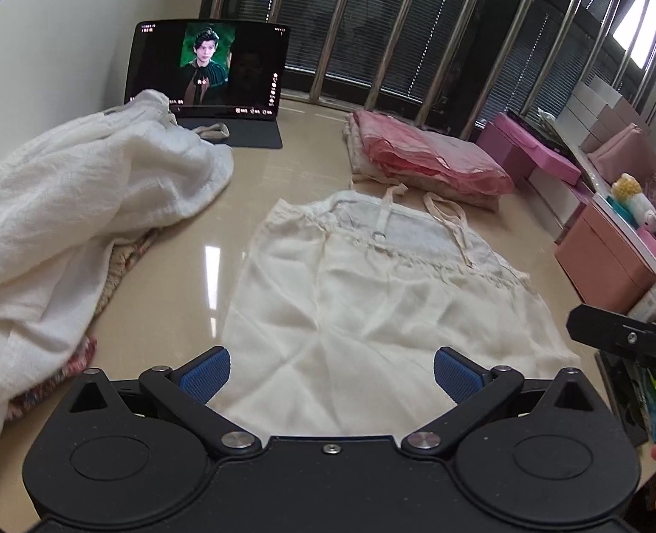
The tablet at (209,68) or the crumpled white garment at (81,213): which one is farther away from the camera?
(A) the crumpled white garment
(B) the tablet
B
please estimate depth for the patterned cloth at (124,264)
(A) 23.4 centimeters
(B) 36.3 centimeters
A
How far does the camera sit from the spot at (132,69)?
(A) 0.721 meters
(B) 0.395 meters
B
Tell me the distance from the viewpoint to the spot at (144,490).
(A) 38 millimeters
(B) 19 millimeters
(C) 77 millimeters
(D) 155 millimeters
A
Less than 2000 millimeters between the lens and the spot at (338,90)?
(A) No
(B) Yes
B
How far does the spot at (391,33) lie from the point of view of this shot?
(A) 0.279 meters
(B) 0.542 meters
B
